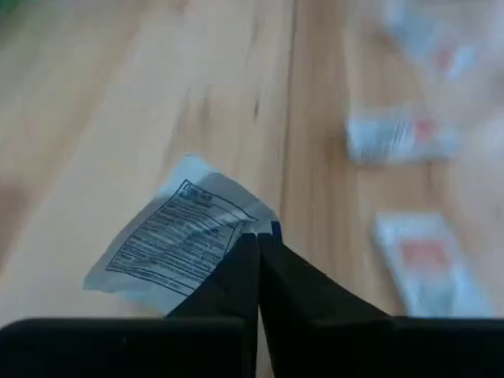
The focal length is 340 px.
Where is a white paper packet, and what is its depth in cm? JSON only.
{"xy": [165, 252], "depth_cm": 11.5}
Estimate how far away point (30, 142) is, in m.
0.157
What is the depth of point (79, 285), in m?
0.119
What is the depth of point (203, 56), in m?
0.203
